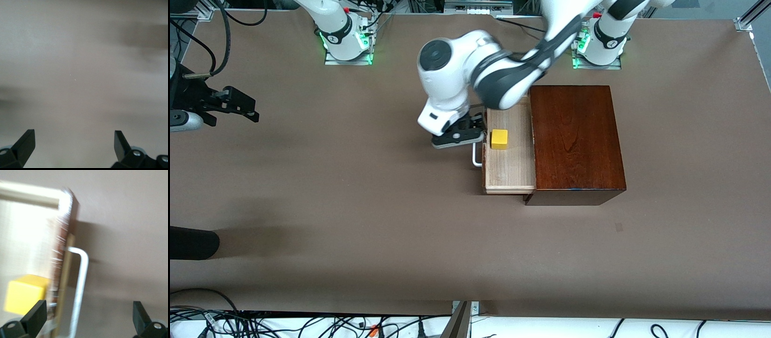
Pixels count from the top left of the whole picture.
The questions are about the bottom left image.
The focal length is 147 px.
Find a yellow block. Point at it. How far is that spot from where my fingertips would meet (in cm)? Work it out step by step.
Where the fingertips would meet: at (90, 304), depth ≈ 16.4 cm
Yellow block: at (24, 293), depth ≈ 22.4 cm
Ahead = object depth − fingertip depth = 22.4 − 16.4 = 6.0 cm
Right of the fingertips ≈ -10.5 cm
Down from the fingertips ≈ 0.7 cm
Straight-line distance = √(ahead² + right² + down²) = √(6.0² + (-10.5)² + 0.7²) = 12.1 cm
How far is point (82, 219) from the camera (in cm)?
38.4
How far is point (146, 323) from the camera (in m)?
0.112
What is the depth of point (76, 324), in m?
0.401
